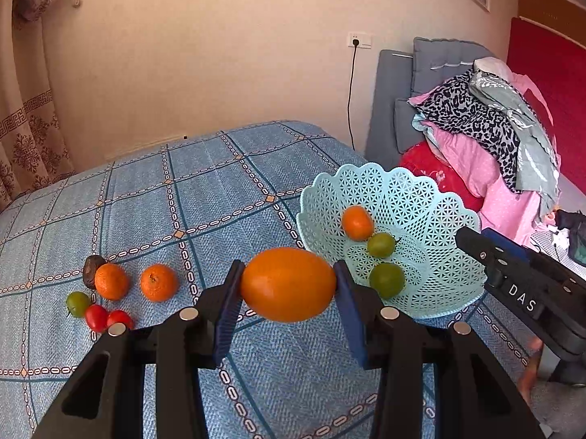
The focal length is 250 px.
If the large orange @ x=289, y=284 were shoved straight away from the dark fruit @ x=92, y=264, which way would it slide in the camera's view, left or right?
right

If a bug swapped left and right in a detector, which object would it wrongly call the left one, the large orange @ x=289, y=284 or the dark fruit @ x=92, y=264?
the large orange

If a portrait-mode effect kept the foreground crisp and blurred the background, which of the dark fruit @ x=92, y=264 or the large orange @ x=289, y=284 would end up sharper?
the large orange

